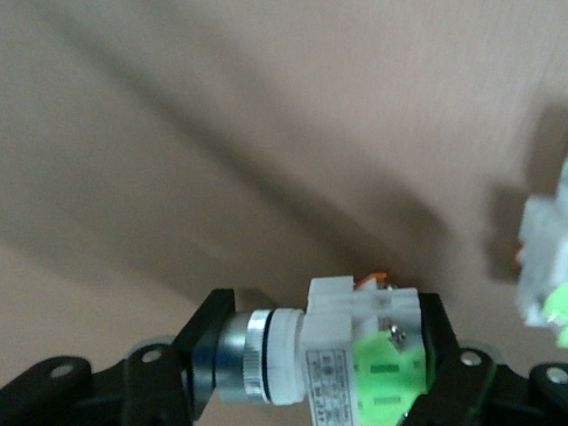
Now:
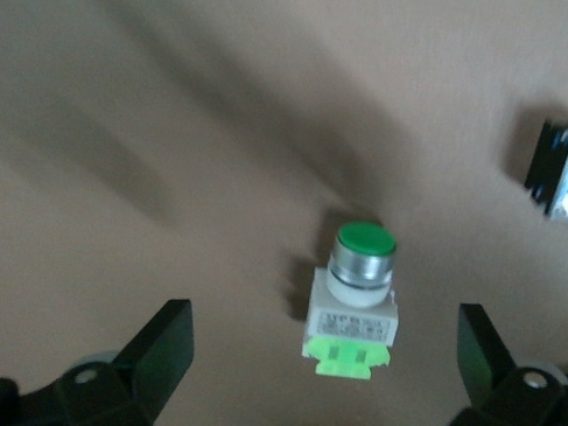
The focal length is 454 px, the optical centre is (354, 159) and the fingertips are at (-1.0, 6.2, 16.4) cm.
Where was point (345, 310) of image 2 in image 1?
out of view
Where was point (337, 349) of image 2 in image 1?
out of view
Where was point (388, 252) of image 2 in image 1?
out of view
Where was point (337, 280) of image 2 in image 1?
out of view
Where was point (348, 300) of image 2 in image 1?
out of view
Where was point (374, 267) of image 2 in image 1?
out of view
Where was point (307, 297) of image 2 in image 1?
[514, 242]
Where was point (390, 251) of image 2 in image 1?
out of view
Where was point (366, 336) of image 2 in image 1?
out of view
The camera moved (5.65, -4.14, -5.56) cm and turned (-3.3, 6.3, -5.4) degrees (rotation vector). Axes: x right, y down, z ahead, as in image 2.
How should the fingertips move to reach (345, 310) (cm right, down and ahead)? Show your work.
In image 1: out of view, so can't triangulate
Depth by eye: about 18.5 cm
Right of the camera = (x - centre x) * depth / focal length = (345 - 354) * 18.5 / 454 = -0.4 cm
Down from the camera = (y - centre y) * depth / focal length = (310 - 159) * 18.5 / 454 = 6.2 cm
Offset = (right, down, depth) - fingertips = (-0.4, 6.2, 18.5) - (-1.0, 6.2, 16.4) = (0.6, 0.0, 2.1) cm
Between the fingers? no
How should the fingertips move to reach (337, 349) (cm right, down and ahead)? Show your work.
In image 1: out of view, so can't triangulate
Depth by eye: about 19.0 cm
Right of the camera = (x - centre x) * depth / focal length = (337 - 354) * 19.0 / 454 = -0.7 cm
Down from the camera = (y - centre y) * depth / focal length = (349 - 159) * 19.0 / 454 = 8.0 cm
Offset = (right, down, depth) - fingertips = (-0.7, 8.0, 19.0) - (-1.0, 6.2, 16.4) = (0.3, 1.8, 2.6) cm
Between the fingers? no
